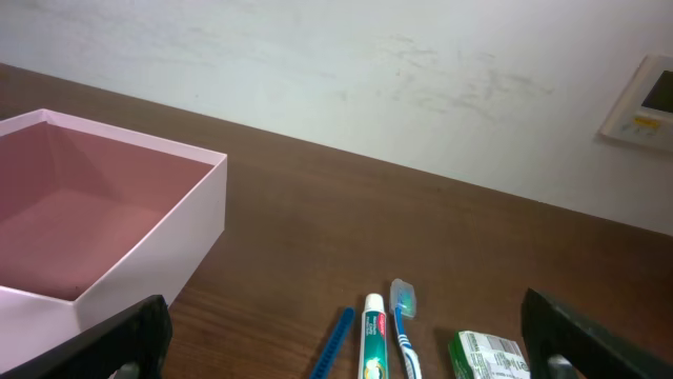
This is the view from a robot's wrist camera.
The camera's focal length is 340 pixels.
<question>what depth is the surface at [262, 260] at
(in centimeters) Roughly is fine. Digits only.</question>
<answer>35</answer>
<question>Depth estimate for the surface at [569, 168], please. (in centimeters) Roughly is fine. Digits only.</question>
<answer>57</answer>
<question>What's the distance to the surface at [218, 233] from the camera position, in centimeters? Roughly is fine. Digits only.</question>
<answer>36</answer>
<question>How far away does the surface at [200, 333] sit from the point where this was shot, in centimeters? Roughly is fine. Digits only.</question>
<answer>27</answer>
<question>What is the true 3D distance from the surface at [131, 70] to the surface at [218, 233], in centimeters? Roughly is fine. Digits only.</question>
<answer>45</answer>
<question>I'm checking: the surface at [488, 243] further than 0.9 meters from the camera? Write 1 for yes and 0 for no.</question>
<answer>0</answer>
